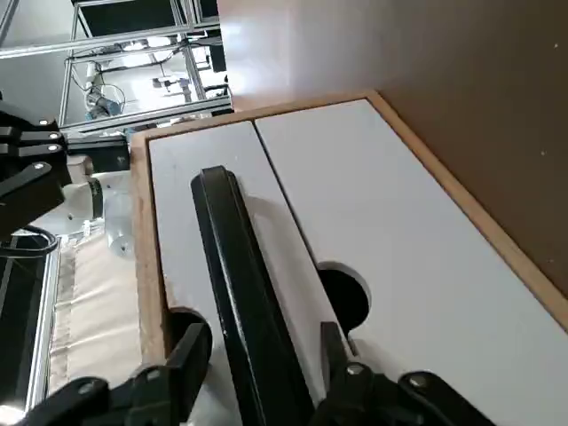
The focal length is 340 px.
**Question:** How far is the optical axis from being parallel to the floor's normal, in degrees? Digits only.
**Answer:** 79

